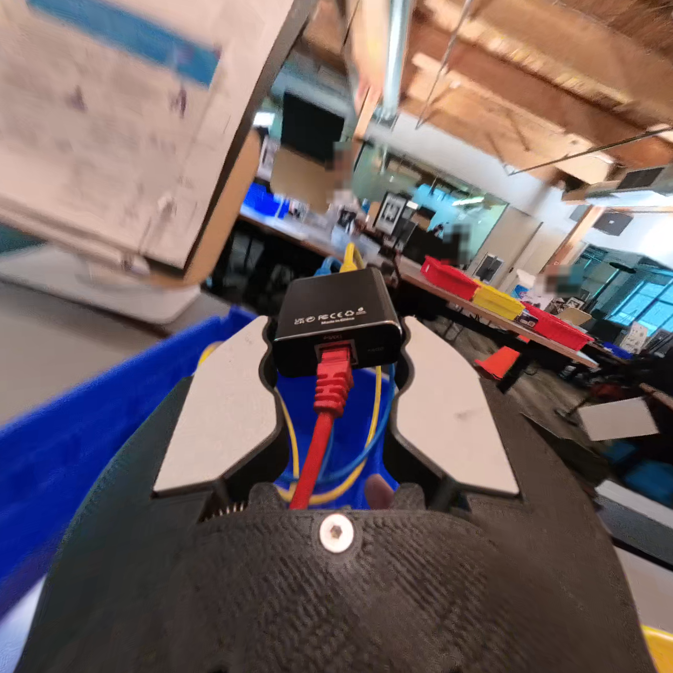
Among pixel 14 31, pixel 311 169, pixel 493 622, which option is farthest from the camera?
pixel 311 169

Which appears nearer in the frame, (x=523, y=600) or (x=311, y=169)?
(x=523, y=600)

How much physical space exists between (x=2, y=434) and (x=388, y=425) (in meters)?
0.180

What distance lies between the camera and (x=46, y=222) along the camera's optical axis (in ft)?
1.011

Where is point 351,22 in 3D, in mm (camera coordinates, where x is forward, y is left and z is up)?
(3259, -176, 3619)

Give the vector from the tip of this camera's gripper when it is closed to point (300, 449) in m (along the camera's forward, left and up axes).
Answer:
(0.174, 0.040, -0.135)

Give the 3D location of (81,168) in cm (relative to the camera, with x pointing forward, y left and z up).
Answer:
(32.0, 28.9, 19.0)

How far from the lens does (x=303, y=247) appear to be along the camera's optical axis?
164.6 cm

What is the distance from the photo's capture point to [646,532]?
1.577 feet

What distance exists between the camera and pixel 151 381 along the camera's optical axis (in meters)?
0.224

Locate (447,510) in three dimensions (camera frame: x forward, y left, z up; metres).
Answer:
(0.065, -0.026, -0.040)

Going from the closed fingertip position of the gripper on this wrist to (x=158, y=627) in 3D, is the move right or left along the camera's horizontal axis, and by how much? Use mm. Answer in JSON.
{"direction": "left", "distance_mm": 25}

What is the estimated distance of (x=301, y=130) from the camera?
132.0 cm

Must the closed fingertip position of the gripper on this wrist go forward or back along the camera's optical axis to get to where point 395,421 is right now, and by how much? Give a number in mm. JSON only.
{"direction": "back", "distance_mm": 69}

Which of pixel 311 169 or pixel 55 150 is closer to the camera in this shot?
pixel 55 150

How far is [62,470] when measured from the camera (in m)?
0.173

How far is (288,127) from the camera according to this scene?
1.329m

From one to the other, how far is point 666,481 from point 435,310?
2.316 meters

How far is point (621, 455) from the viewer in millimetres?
2334

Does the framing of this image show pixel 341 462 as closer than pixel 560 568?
No

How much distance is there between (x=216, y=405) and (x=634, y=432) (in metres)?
3.271

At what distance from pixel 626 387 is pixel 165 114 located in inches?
177.40

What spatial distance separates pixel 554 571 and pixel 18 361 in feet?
1.364

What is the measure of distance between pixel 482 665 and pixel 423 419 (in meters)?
0.045

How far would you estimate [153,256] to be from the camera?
32.9 cm

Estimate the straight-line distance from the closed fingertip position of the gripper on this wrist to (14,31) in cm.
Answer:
51.4

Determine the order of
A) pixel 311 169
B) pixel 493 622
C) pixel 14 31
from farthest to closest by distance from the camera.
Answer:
pixel 311 169
pixel 14 31
pixel 493 622
